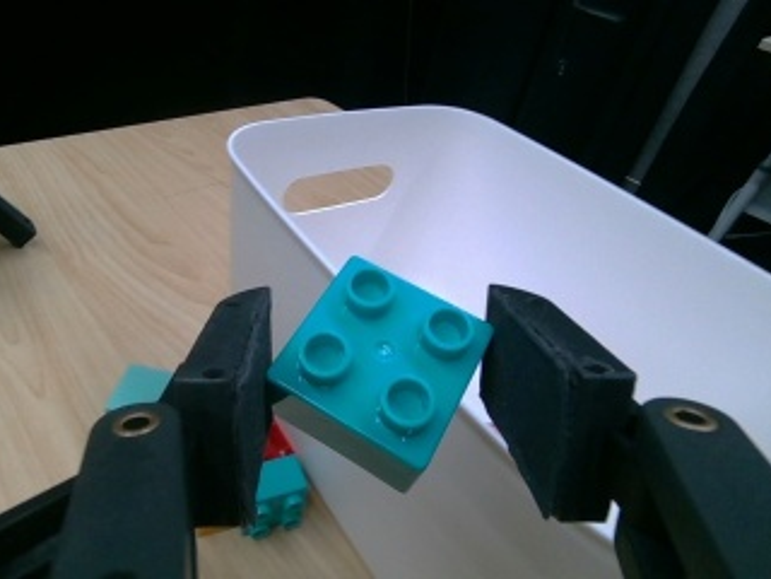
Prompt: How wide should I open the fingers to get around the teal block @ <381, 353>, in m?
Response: 0.030 metres

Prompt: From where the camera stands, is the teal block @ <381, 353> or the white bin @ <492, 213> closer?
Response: the teal block

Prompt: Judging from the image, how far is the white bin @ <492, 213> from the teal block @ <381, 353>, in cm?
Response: 27.7 centimetres

